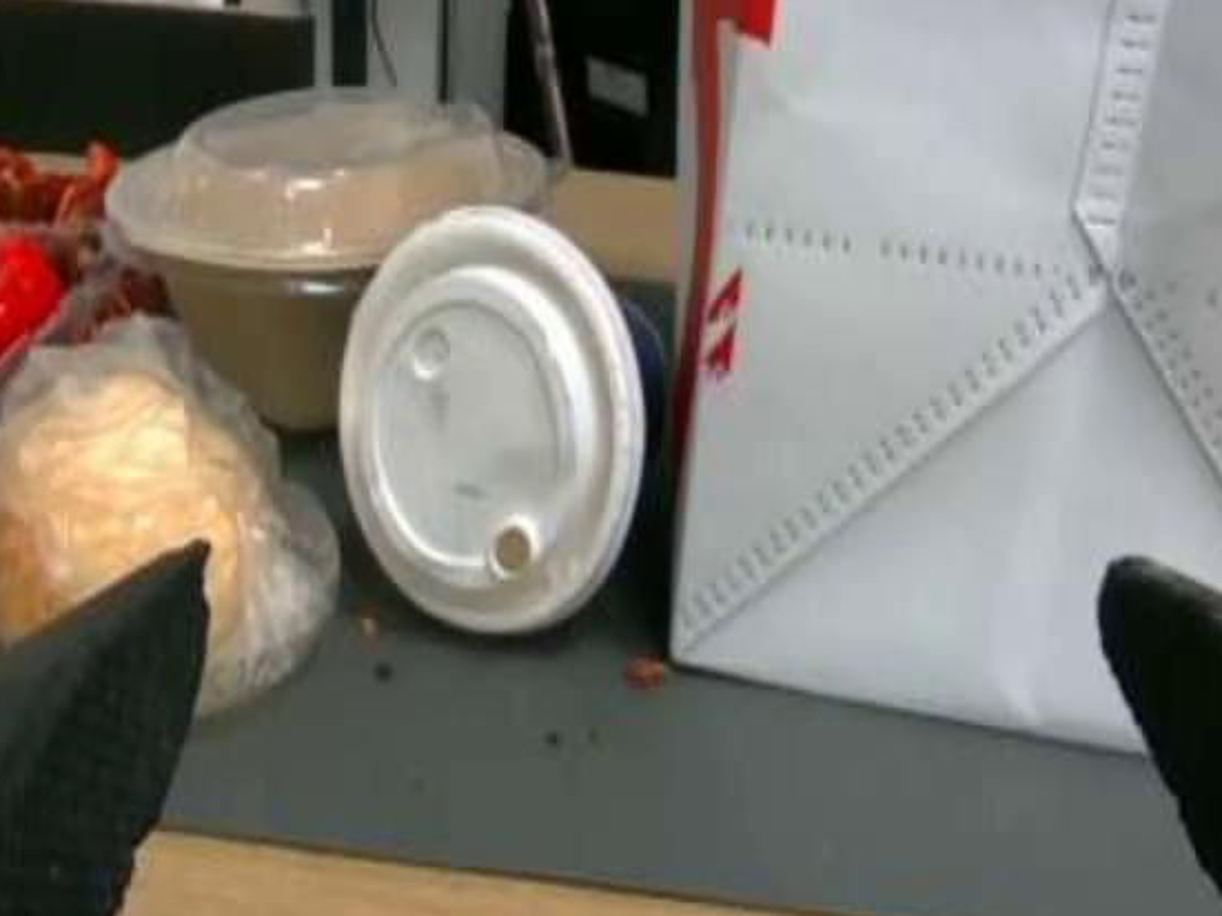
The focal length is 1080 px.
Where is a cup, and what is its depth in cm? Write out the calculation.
Position in the image: (497, 420)
Opposite edges: (338, 422), (646, 422)
Size in pixels = 646 - 338 = 308 px
Physical size ≈ 9.2 cm
Distance = focal length * physical size / size in pixels = 1080 * 9.2 / 308 = 32.3 cm
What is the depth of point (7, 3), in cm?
69.9
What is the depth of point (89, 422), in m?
0.278
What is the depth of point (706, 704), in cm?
30.5
